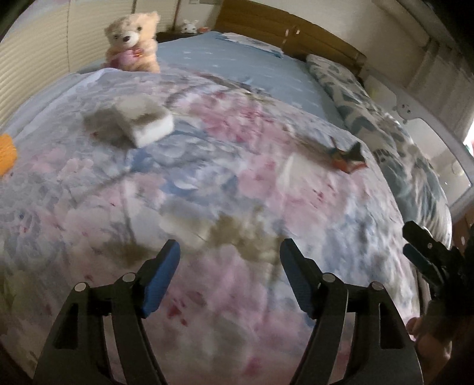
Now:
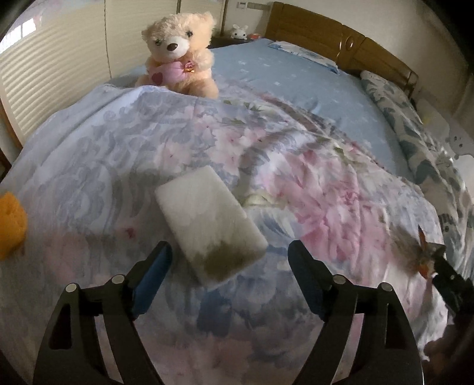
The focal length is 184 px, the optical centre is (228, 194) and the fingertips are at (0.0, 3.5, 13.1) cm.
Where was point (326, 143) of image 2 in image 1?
[236, 89]
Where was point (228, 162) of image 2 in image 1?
[159, 100]
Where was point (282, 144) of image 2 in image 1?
[198, 90]
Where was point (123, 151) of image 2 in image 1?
[91, 104]
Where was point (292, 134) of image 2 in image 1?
[209, 86]
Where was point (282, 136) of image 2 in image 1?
[200, 86]
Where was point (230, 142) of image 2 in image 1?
[162, 91]
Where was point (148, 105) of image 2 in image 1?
[108, 80]
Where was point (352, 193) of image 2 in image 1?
[254, 112]
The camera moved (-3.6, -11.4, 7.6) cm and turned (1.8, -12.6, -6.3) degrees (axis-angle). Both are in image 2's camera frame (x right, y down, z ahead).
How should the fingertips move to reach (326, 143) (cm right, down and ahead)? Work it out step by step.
Match in image 1: (236, 89)
Lens distortion: too large to triangulate
Depth ≈ 23.7 cm
Right of the camera ≈ 14.6 cm
Down from the camera ≈ -7.5 cm
Offset = (right, down, depth) − fingertips = (14.6, -7.5, 23.7) − (0.0, 3.5, 13.1) = (14.6, -11.0, 10.6) cm
Would the fingertips close on that exact spot? no
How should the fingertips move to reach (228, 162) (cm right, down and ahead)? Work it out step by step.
Match in image 1: (159, 100)
Lens distortion: too large to triangulate
Depth ≈ 18.8 cm
Right of the camera = (x − centre x) × depth ÷ focal length = (228 − 228) × 18.8 ÷ 184 = 0.0 cm
Down from the camera = (y − centre y) × depth ÷ focal length = (162 − 194) × 18.8 ÷ 184 = -3.3 cm
Offset = (right, down, depth) − fingertips = (0.0, -3.3, 18.8) − (0.0, 3.5, 13.1) = (0.0, -6.8, 5.7) cm
Would the fingertips close on that exact spot? no
